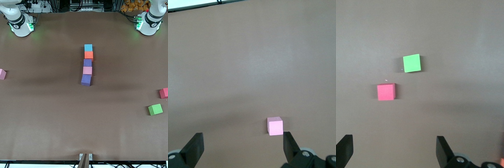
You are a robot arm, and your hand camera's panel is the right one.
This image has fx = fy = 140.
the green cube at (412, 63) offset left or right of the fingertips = Right: 4.2 centimetres
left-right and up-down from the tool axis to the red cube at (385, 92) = Left: 6.2 centimetres, up: 1.7 centimetres
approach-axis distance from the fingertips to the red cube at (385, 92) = 39.6 centimetres
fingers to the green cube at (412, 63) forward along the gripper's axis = 38.0 centimetres
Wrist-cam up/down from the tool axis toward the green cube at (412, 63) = Up
